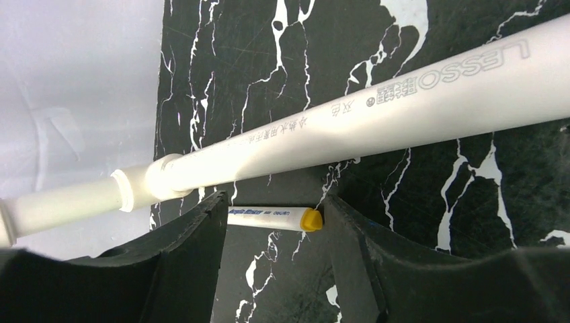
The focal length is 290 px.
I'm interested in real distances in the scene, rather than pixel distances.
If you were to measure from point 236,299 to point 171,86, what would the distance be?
0.18m

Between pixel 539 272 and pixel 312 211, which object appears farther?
pixel 312 211

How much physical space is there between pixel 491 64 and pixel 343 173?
0.08m

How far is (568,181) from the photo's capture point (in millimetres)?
90

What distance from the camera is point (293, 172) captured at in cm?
16.5

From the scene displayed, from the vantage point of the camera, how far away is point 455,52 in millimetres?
103

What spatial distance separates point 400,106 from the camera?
9.2 centimetres

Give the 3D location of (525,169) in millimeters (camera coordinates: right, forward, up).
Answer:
(83, 97, -2)

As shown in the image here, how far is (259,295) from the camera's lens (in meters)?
0.21

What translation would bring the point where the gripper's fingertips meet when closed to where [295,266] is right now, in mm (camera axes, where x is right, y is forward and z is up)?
(12, 31, -46)

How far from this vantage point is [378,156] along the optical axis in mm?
130

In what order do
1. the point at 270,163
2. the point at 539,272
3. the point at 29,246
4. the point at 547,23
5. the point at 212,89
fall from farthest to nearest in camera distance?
the point at 29,246 → the point at 212,89 → the point at 270,163 → the point at 547,23 → the point at 539,272

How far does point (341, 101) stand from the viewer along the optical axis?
0.361 feet

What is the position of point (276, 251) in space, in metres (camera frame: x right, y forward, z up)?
(-0.002, 0.189, -0.057)

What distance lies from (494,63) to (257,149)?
0.309ft

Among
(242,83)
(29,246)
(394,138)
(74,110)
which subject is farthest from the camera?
(29,246)

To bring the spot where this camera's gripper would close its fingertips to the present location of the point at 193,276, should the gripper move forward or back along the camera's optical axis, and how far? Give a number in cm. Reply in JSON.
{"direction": "back", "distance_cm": 5.8}

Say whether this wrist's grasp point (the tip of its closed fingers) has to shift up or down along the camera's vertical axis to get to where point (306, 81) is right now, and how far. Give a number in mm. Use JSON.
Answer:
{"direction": "up", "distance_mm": 60}

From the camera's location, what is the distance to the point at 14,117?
0.22 metres

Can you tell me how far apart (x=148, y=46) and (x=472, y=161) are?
0.806 ft

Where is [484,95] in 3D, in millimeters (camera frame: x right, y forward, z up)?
(56, 78, 19)

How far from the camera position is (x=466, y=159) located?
10.7 centimetres

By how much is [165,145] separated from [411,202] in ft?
0.69

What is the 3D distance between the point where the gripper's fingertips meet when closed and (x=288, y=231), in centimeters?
3.8

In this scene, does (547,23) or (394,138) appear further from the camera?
(394,138)

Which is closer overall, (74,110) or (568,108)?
(568,108)

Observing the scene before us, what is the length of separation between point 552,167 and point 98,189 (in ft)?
0.79
